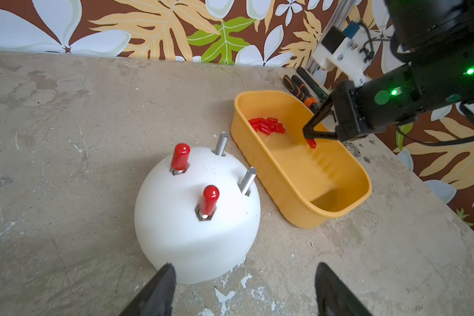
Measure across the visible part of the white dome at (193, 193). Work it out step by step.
Real size ~ 10.7 cm
Edge pixels: (181, 143), (215, 278)
Size in pixels = sqrt((215 - 181)**2 + (278 - 143)**2) = 139 px
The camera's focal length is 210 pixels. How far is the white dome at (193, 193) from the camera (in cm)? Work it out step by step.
Distance = focal length * real size / size in pixels = 210 * 10.7 / 139 = 16.2 cm
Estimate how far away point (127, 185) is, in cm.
26.2
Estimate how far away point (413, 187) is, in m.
0.49
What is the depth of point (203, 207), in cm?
14.5
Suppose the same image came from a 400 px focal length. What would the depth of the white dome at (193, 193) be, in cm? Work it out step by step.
Distance = focal length * real size / size in pixels = 400 * 10.7 / 139 = 30.8 cm
